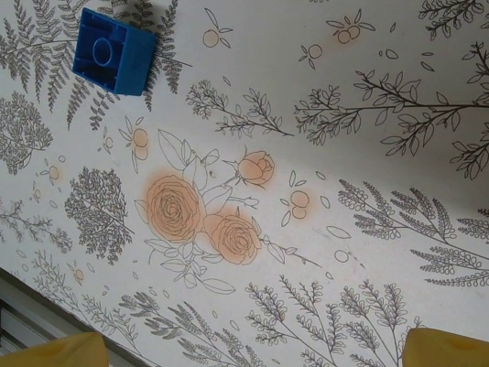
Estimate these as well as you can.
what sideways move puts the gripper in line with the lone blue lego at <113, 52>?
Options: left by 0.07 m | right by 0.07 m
left by 0.07 m
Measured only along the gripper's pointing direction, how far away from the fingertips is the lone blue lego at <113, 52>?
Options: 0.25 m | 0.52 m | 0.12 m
0.12 m
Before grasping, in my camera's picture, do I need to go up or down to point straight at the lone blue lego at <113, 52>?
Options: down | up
up
